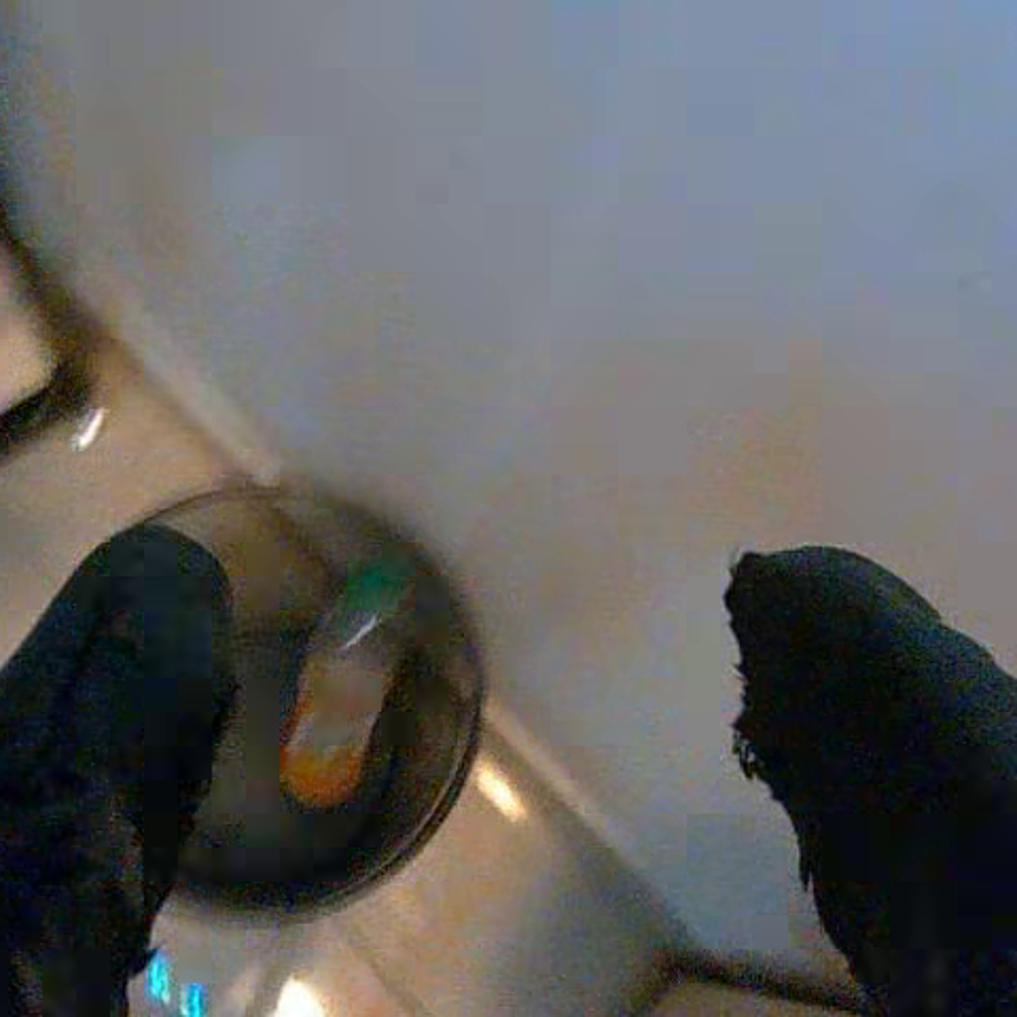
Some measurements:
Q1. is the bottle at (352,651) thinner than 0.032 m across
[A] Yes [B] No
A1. B

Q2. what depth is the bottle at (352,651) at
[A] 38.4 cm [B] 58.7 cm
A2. B

